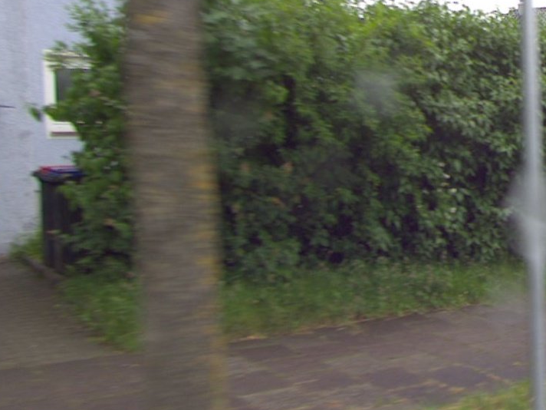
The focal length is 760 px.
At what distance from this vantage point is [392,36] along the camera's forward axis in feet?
24.4

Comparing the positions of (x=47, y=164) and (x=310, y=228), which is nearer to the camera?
(x=310, y=228)

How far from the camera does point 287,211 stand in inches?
305

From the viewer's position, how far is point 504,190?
29.0 feet

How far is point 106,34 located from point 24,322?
7.90 ft

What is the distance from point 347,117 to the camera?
6818mm

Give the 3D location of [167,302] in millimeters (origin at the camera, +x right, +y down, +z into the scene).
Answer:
(-769, 722, 6205)

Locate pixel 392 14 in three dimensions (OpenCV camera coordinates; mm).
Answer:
(1215, -1880, 7702)

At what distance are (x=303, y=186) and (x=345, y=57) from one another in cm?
123

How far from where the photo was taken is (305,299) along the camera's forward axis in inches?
261

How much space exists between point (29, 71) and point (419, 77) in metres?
7.77

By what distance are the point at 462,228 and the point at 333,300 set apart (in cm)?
210

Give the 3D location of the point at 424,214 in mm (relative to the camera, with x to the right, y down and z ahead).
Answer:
(1838, 118, 9166)

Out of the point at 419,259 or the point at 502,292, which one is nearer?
the point at 502,292

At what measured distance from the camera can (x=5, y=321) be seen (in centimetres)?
688

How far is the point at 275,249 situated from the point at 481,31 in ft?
12.2

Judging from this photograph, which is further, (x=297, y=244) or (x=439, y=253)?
(x=439, y=253)

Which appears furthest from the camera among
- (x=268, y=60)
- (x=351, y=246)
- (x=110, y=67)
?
(x=351, y=246)

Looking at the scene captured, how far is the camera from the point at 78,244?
23.8 ft

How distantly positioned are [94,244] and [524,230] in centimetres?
456

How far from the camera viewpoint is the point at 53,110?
26.2 ft

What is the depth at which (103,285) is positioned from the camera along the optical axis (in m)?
7.13

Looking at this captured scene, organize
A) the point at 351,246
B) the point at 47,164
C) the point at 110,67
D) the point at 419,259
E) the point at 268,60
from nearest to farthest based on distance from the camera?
the point at 268,60 → the point at 110,67 → the point at 351,246 → the point at 419,259 → the point at 47,164
